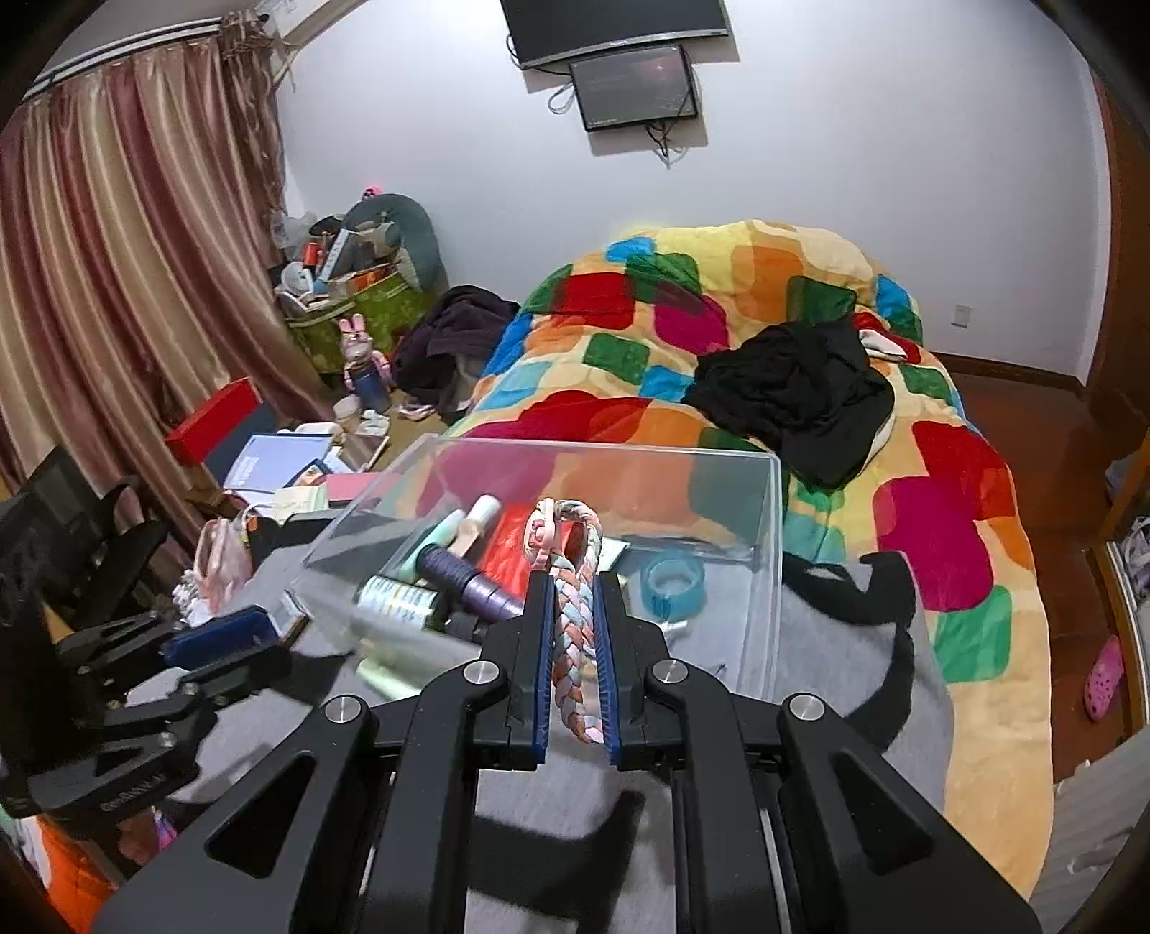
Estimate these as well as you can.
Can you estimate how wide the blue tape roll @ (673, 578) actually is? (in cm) 3.6
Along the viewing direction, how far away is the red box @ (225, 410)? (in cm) 90.2
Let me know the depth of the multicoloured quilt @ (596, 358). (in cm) 69.0
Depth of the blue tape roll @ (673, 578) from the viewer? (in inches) 9.8
